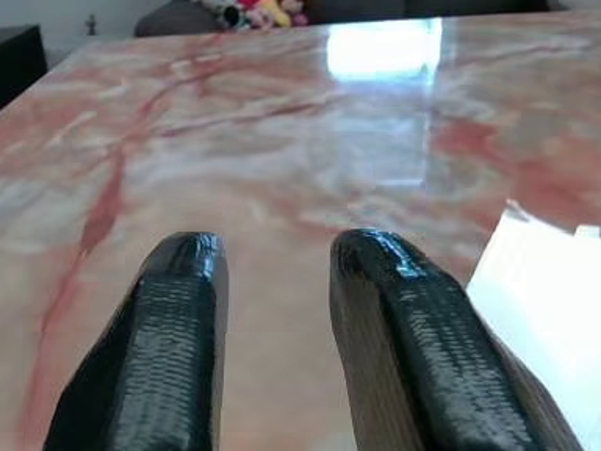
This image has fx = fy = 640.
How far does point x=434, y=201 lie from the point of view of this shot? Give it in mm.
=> Approximately 356mm
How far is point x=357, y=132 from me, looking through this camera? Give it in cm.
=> Approximately 45.6cm
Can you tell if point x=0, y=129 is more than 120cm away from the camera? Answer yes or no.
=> No
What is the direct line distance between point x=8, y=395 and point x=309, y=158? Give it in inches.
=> Approximately 9.6in
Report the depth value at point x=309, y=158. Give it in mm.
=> Approximately 415mm
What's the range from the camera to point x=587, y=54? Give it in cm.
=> Approximately 61.8cm
